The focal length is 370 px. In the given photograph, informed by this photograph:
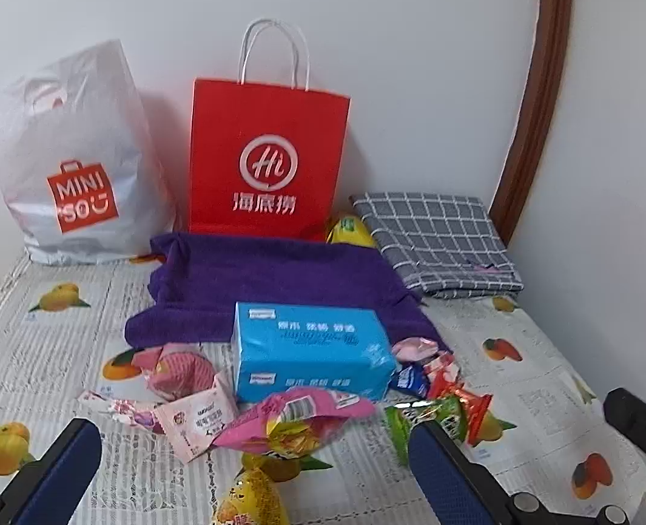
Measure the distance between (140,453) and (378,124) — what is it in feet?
2.119

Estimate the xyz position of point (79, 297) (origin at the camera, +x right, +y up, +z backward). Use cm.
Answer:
(-31.3, -3.8, -40.9)

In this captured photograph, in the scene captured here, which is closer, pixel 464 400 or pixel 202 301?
pixel 464 400

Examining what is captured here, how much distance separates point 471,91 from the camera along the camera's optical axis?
683 mm

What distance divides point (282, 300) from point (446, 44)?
0.584 metres

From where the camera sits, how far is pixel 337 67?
59.1 cm

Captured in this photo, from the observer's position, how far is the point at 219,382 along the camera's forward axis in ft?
0.977

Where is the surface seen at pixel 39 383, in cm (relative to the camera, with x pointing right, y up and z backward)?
(-28.0, -11.4, -27.7)

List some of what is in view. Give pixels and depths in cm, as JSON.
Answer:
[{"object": "pink bag", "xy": [297, 420], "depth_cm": 25.1}, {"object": "yellow triangular packet", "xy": [251, 514], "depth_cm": 20.6}, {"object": "white Miniso bag", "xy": [72, 169], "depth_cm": 40.6}, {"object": "folded grey checked cloth", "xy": [437, 244], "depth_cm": 69.1}, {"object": "blue tissue pack", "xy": [309, 351], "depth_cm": 33.4}, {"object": "pink sachet", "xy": [193, 417], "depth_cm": 27.0}]

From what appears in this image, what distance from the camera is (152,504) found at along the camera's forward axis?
0.215 metres

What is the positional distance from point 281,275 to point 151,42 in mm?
430

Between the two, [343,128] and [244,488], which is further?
[343,128]

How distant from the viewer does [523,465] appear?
32.6cm

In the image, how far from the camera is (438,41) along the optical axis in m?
0.609

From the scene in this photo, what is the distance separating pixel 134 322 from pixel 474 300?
1.813 ft

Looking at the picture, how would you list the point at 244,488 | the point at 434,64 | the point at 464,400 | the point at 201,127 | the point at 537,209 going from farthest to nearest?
the point at 537,209 > the point at 434,64 > the point at 201,127 > the point at 464,400 > the point at 244,488

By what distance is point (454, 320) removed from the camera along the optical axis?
1.827 ft

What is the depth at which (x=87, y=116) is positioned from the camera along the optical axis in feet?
1.209
